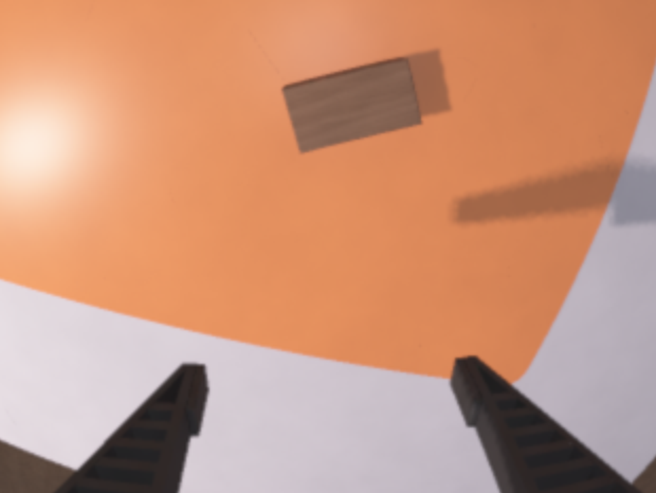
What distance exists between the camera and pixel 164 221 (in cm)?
20.6

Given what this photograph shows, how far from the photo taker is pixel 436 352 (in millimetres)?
243

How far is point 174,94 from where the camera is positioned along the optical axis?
182mm

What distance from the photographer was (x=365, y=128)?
0.576 ft

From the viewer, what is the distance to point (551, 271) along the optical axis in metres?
0.224

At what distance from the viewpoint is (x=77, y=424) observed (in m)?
0.266

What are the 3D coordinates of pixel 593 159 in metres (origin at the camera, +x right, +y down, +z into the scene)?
(0.127, -0.040, 0.200)

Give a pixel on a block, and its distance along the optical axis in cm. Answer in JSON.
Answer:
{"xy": [352, 104], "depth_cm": 17.1}

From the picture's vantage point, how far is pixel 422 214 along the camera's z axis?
0.686ft

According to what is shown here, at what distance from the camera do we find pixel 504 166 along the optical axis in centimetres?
20.0

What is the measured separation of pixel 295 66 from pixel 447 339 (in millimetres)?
154

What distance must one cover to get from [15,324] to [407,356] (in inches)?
8.79

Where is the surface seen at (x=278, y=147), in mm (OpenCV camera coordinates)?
(-21, -42, 194)
